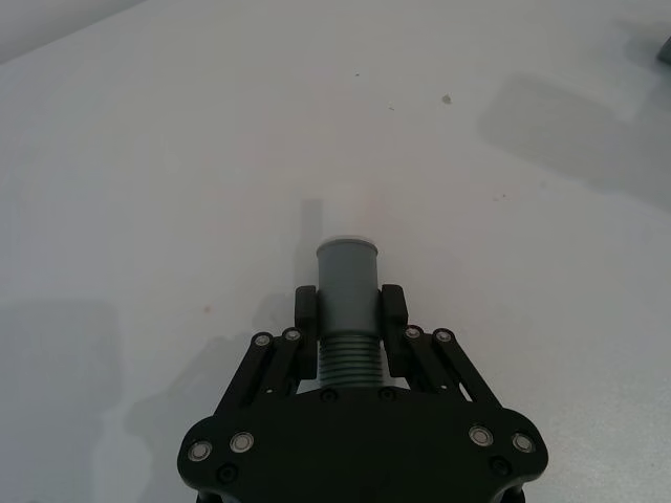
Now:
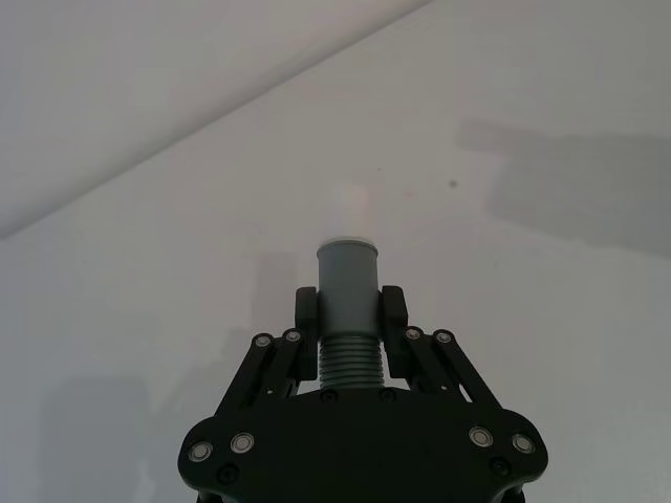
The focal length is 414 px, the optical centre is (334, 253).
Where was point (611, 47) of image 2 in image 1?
out of view
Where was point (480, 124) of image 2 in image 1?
[476, 34]
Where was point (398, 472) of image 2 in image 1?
on the gripper
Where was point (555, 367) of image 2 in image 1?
[552, 317]
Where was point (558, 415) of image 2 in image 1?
[554, 371]
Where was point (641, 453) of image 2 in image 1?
[641, 412]
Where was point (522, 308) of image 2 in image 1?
[517, 249]
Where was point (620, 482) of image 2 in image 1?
[618, 444]
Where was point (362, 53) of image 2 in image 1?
out of view
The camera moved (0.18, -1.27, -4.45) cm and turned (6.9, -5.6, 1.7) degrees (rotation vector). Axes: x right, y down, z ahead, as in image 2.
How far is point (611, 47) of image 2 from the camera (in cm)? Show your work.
In image 1: out of view, so can't triangulate
Estimated depth: about 33.8 cm
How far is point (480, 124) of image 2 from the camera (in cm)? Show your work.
In image 1: (476, 34)
Lens distortion: small
With the camera's turn undone = (476, 34) rotated by (-6.9, 5.6, -1.7) degrees = (508, 83)
Disparity in y = 83 - 124 = -41 px
Pixels from centre = 83 - 253 = -170 px
Depth = (focal length * move down - pixels from centre * move ahead) / disparity = (414 * (-1.27) - (-170) * (-4.45)) / (-41) = (-525.78 - 756.5) / (-41) = -1282.28 / (-41) = 31.3 cm
